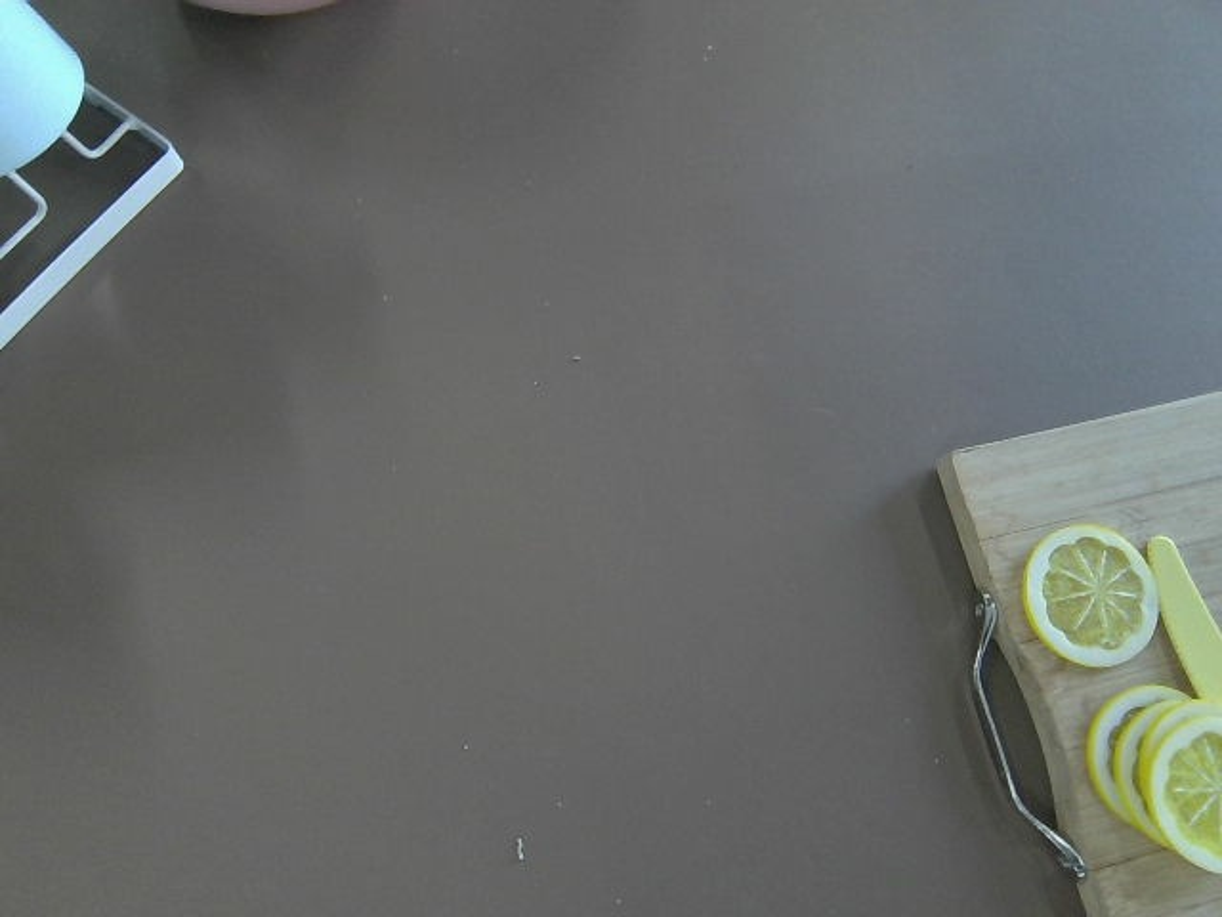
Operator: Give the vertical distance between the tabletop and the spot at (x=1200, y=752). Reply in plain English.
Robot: Its height is 4.0 cm.
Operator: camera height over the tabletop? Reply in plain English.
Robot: It's 37.7 cm up.
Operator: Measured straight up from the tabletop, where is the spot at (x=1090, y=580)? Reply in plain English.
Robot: It's 2.2 cm up.
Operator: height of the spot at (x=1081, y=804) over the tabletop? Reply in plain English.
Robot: Its height is 1.7 cm.
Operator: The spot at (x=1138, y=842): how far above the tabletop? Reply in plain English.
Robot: It's 1.7 cm up.
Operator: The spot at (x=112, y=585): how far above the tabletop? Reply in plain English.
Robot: Its height is 0.0 cm.
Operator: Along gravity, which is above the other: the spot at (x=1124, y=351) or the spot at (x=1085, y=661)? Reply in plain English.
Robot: It's the spot at (x=1085, y=661).
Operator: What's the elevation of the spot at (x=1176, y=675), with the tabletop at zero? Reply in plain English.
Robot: Its height is 2.0 cm.
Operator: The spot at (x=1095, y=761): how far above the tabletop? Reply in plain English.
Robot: It's 2.2 cm up.
